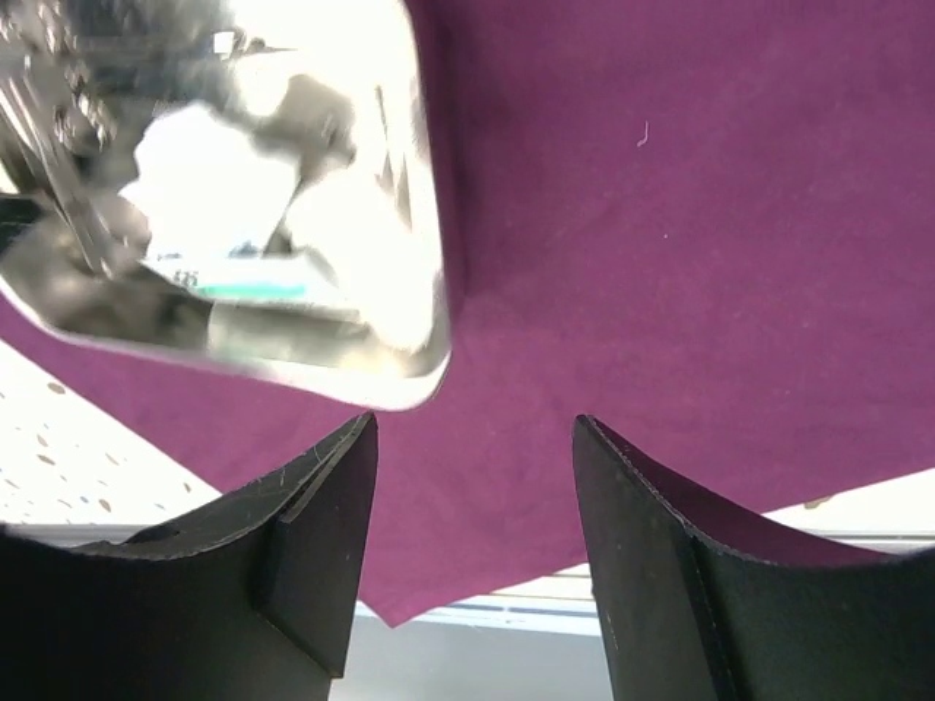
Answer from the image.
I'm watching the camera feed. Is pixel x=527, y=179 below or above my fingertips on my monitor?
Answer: above
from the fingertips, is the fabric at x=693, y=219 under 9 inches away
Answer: yes
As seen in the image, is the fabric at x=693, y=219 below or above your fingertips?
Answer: above
